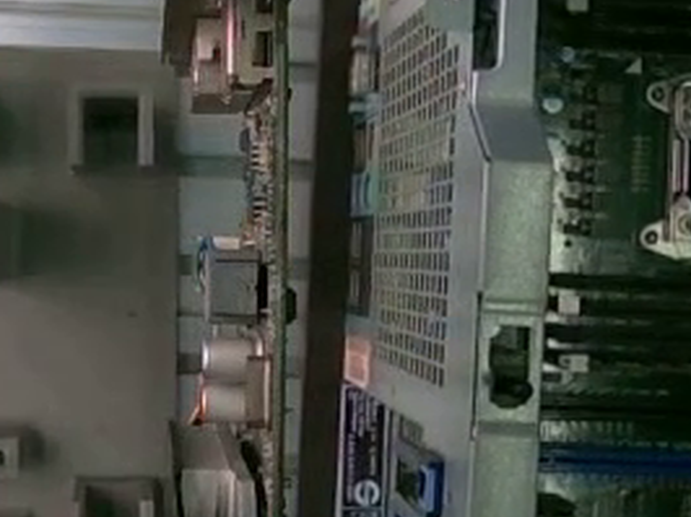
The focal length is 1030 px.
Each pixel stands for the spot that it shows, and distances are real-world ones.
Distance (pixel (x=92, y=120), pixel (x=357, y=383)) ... 13.7 centimeters.
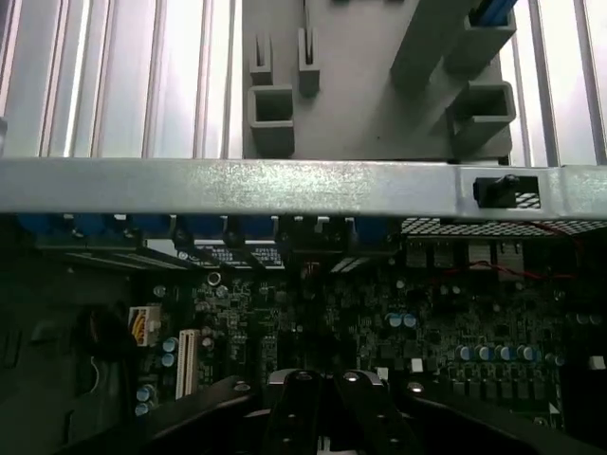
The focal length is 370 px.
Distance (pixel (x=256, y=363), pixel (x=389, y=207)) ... 17.2 centimeters.
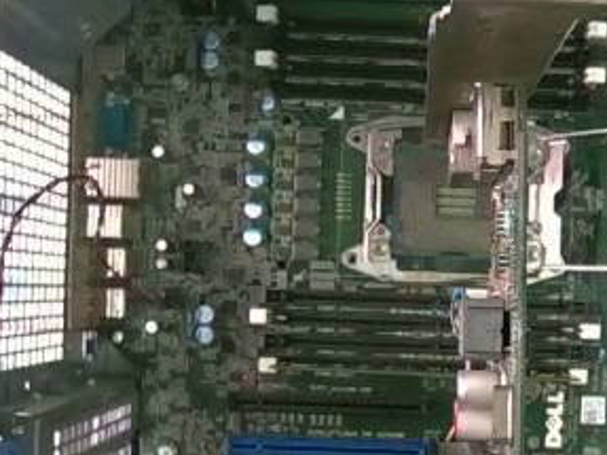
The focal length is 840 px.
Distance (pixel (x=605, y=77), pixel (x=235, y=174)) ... 17.7 centimeters.
